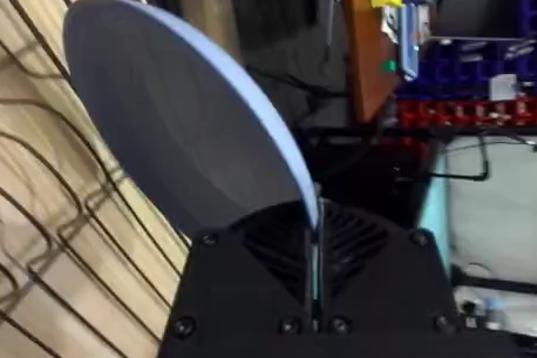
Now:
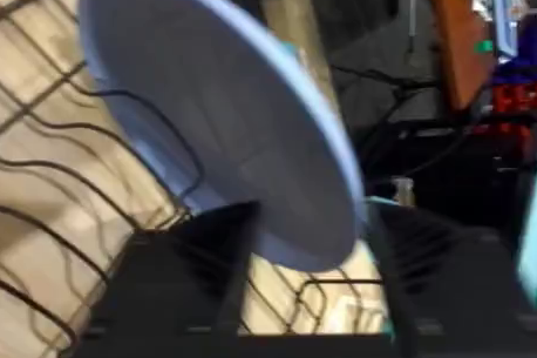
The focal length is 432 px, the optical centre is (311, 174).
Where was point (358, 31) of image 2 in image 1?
[276, 35]
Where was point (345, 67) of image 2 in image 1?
[262, 70]
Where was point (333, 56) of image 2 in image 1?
[250, 57]
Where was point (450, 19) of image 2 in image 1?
[359, 38]
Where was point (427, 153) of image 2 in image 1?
[335, 159]
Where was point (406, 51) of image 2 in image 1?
[322, 59]
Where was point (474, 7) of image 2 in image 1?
[382, 29]
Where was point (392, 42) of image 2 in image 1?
[308, 50]
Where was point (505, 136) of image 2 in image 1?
[404, 149]
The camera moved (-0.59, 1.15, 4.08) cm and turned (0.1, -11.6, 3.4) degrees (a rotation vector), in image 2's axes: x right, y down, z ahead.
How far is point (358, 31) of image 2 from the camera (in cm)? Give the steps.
Match in image 1: (276, 35)
Lens distortion: small
With the camera's turn undone = (276, 35) rotated by (-0.1, 11.6, -3.4) degrees = (356, 35)
Shift in y = 35 - 31 = 4 px, too small to triangulate
Depth ≈ 224.3 cm
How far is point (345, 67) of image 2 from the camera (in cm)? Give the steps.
Match in image 1: (262, 70)
Lens distortion: small
With the camera's turn undone = (262, 70) rotated by (-0.1, 11.6, -3.4) degrees = (344, 72)
Shift in y = 72 - 67 = 5 px, too small to triangulate
Depth ≈ 213.0 cm
